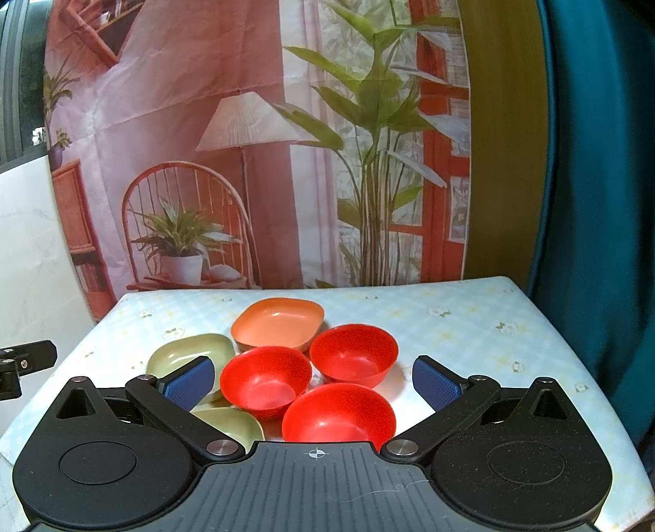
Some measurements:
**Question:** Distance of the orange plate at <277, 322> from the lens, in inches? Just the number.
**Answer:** 21.3

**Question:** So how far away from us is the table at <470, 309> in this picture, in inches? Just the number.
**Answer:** 20.8

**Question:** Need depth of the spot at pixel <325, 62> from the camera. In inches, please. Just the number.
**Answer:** 19.7

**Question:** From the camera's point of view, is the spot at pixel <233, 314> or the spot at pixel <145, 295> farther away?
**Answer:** spot at pixel <145, 295>

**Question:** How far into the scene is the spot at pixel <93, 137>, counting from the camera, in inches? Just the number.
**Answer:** 24.5

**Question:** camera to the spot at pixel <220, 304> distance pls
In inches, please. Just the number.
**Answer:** 25.0

